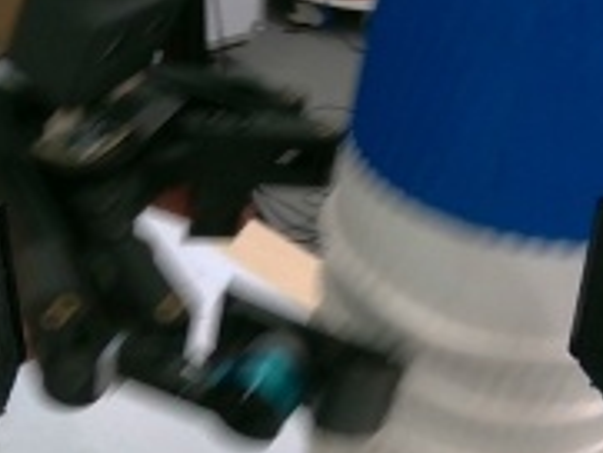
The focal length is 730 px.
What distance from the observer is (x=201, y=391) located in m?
0.138

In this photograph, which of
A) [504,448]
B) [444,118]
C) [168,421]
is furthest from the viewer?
[168,421]

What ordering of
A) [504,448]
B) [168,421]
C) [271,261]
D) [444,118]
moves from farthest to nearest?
[271,261] > [168,421] > [504,448] > [444,118]

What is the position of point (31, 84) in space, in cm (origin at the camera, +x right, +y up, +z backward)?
(-6.3, 3.3, -16.6)

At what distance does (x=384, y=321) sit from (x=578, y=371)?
0.123 ft

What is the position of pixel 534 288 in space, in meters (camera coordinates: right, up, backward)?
(0.042, -0.011, -0.134)

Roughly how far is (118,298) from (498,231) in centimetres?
7.4

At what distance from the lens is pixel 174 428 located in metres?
0.462

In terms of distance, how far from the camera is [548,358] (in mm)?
139

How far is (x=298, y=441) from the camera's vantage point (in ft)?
1.506

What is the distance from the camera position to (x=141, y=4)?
170mm

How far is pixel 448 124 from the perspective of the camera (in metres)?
0.131

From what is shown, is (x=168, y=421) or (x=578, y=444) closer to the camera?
(x=578, y=444)

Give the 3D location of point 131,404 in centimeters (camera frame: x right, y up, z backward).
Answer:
(-11.5, -12.1, -47.5)

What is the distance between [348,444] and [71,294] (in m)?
0.077

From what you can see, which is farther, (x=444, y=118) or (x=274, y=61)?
(x=274, y=61)

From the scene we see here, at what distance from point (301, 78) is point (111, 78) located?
8.060ft

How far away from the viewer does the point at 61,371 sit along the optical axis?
13.9 centimetres

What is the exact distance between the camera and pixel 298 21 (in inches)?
118.77

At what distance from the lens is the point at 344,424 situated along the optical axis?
14.7 cm

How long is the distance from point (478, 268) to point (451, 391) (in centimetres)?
2.8

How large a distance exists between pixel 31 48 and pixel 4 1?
1.977 metres

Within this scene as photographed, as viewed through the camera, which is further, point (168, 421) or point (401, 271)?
point (168, 421)
